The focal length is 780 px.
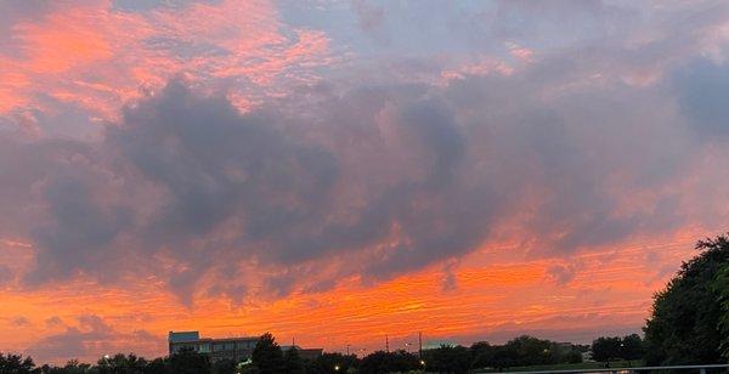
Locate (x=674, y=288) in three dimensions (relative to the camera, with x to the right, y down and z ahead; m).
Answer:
(23.44, 7.66, 58.59)

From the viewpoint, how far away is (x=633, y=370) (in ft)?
52.7

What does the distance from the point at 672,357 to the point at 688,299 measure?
11049mm

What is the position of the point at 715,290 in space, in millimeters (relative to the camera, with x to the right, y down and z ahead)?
(16462, 4879, 36438)

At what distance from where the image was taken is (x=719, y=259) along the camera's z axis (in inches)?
2164

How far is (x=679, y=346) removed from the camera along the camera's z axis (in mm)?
52312

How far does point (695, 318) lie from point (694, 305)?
3.69 feet

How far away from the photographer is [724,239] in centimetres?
5759

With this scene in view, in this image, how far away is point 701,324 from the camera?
147 feet

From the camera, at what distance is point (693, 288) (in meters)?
49.3

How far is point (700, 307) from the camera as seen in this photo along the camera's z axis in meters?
45.2

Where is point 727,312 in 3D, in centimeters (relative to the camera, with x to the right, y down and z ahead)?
(1486, 515, 3178)

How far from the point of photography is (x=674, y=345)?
5525cm

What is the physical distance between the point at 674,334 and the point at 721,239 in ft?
36.7

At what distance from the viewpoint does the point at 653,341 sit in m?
77.6
